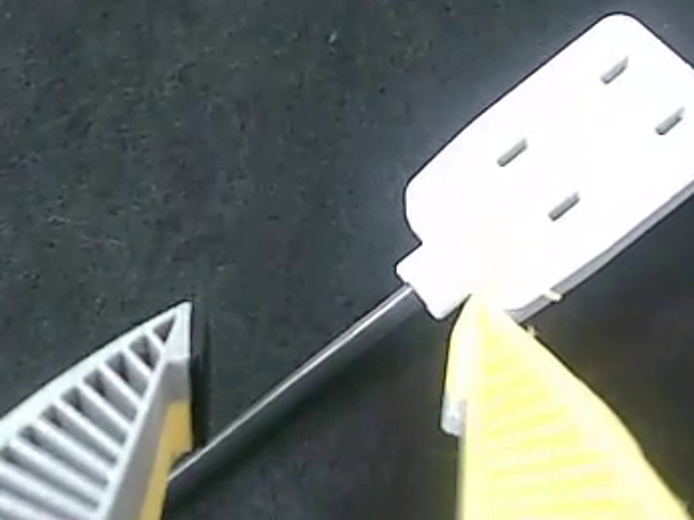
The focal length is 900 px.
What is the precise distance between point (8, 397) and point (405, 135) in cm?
9.0

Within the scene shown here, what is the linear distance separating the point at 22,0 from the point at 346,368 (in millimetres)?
107

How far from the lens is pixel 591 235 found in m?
0.145

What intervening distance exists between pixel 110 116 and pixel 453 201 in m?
0.075

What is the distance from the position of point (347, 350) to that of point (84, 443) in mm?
68

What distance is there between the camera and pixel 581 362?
0.159m

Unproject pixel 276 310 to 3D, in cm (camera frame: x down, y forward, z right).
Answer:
(0.9, 16.6, -1.3)

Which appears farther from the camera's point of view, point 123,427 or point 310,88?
point 310,88

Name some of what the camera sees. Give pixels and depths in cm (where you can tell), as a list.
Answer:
- thin black cord [284, 407]
- single white outlet socket [579, 169]: 14.7 cm

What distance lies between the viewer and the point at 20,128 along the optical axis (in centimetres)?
18.1

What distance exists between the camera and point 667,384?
15.7cm

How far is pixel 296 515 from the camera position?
0.514 feet

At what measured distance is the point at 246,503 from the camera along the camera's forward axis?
158 mm

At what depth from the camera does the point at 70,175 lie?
177mm

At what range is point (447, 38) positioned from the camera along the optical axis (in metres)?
0.176

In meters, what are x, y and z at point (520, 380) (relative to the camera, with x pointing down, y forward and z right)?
(0.015, 0.122, 0.022)

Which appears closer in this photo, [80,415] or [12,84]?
[80,415]

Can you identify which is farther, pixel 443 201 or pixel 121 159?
pixel 121 159
